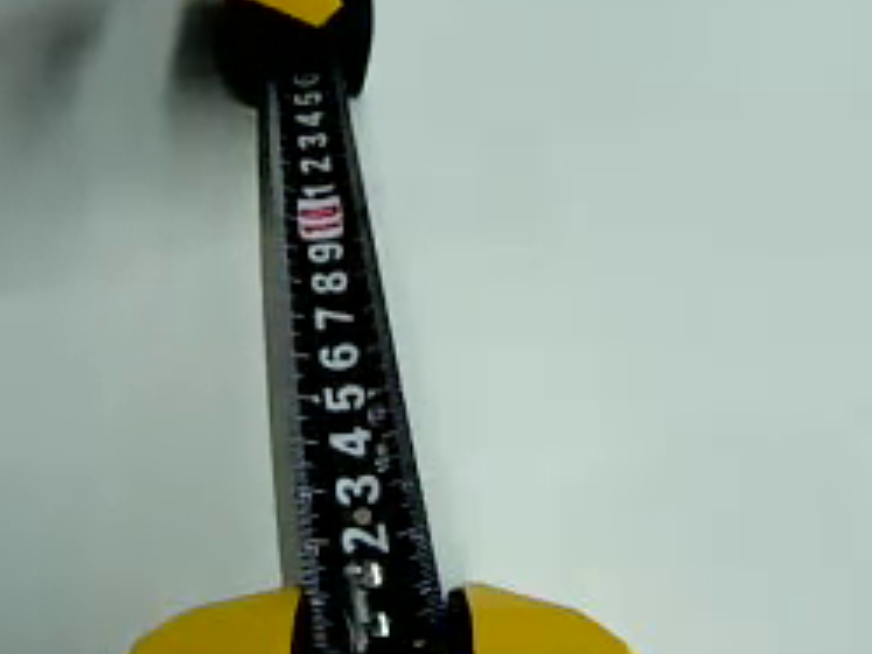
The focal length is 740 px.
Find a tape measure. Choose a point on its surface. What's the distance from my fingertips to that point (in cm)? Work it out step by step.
Where the fingertips would meet: at (409, 565), depth ≈ 12.5 cm
Tape measure: at (369, 578), depth ≈ 11.1 cm
Ahead = object depth − fingertip depth = 11.1 − 12.5 = -1.4 cm
Right of the fingertips ≈ -0.7 cm
Down from the fingertips ≈ -0.5 cm
Distance = √(ahead² + right² + down²) = √((-1.4)² + (-0.7)² + (-0.5)²) = 1.6 cm
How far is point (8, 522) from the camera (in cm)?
13.3
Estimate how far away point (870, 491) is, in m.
0.14
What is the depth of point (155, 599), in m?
0.13
